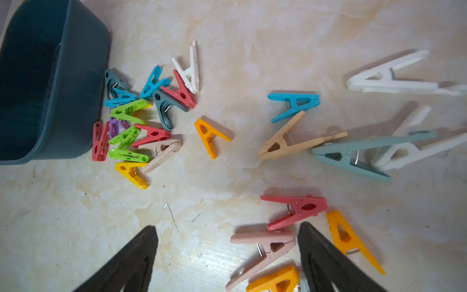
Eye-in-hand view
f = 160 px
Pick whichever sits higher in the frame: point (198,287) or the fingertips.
In the frame, the fingertips appear higher than point (198,287).

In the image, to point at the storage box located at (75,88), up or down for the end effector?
I'd say up.

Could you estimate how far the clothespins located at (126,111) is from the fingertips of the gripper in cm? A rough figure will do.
Around 21 centimeters, I'd say.

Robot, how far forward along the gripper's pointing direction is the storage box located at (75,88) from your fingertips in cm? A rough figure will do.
17 centimeters from the fingertips.

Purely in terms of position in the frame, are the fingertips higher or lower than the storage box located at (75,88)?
In the frame, the fingertips appear lower than the storage box located at (75,88).

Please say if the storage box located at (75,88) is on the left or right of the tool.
My answer: left.

